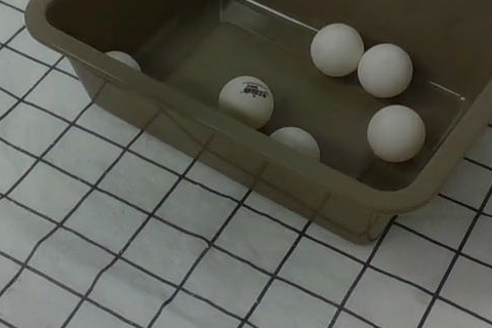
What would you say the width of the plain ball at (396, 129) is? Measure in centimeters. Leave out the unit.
3.9
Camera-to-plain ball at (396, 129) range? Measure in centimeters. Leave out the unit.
64.5
